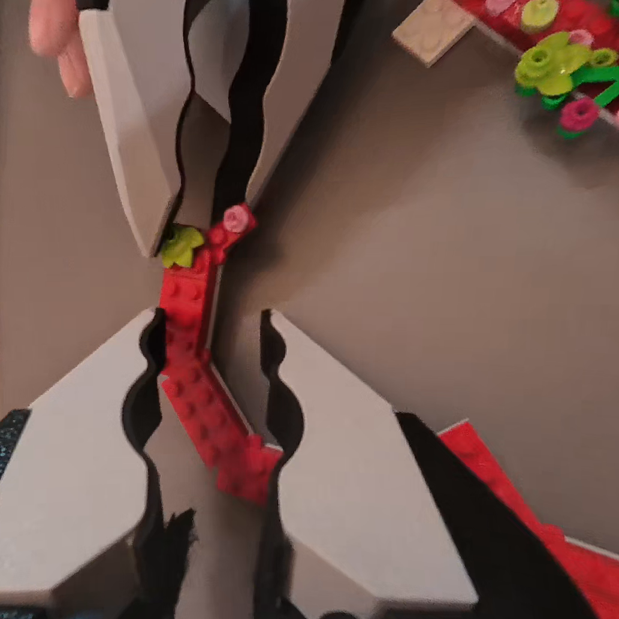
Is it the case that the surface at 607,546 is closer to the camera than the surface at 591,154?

yes

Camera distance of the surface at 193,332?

~149 millimeters

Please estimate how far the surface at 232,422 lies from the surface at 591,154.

~122 millimeters

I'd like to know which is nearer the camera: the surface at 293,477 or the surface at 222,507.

the surface at 293,477

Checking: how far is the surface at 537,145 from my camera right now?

~156 millimeters

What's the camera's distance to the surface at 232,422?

~144 millimeters

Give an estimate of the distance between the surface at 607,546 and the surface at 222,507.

~103 millimeters

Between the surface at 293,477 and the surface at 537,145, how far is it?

~123 millimeters

